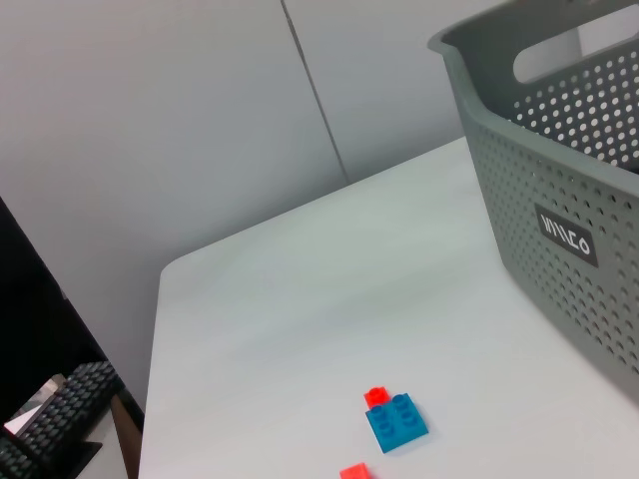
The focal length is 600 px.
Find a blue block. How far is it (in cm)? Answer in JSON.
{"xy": [396, 422], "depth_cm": 39.3}
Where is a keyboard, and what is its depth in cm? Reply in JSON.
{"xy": [51, 424], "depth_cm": 90.4}
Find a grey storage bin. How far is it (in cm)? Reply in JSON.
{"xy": [520, 170], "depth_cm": 35.9}
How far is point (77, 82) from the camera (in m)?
0.703
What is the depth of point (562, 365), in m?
0.402
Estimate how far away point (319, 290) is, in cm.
59.7
